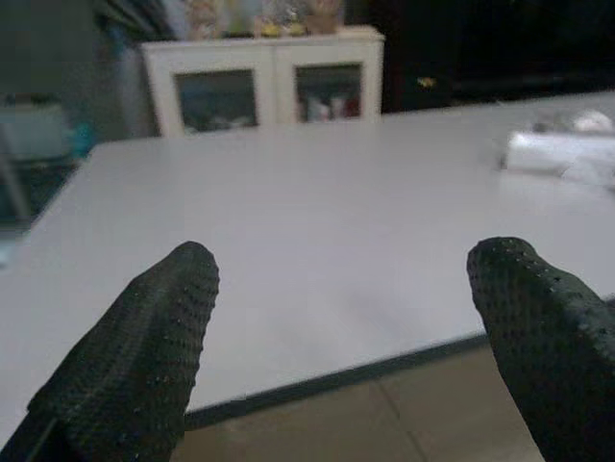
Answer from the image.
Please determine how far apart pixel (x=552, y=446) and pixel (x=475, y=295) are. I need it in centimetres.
3.9 centimetres
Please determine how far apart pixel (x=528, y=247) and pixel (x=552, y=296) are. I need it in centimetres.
2.0 centimetres
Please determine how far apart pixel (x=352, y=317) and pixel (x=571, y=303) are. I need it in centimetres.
21.1 centimetres
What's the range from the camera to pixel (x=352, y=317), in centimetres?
27.4 centimetres
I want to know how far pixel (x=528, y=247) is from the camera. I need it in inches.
3.5 inches
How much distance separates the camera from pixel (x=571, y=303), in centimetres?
6.9 centimetres
